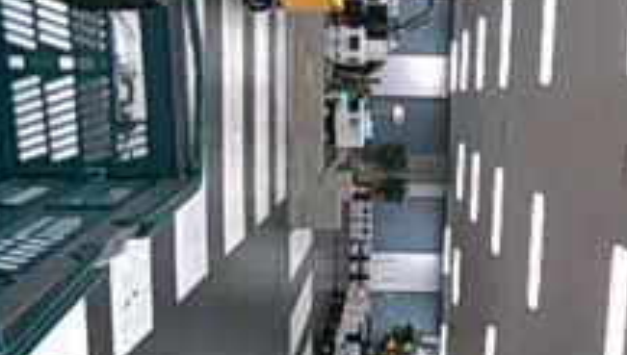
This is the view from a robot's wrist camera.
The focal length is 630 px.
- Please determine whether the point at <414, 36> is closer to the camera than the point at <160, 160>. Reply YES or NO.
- NO.
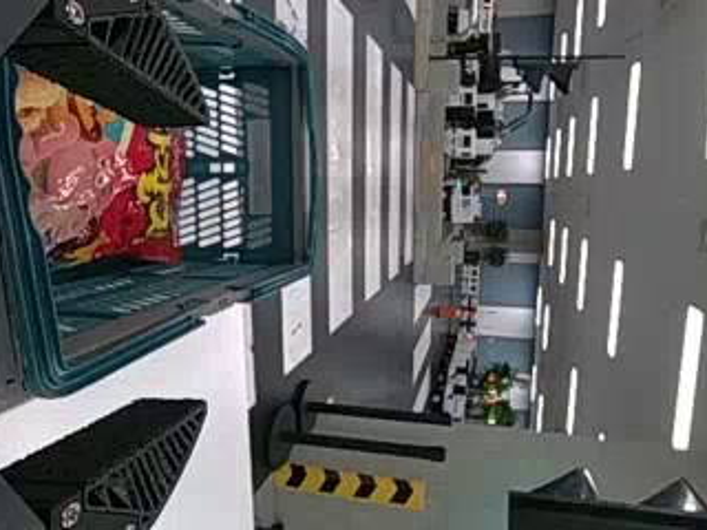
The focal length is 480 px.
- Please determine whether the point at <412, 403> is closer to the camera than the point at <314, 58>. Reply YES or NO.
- NO.
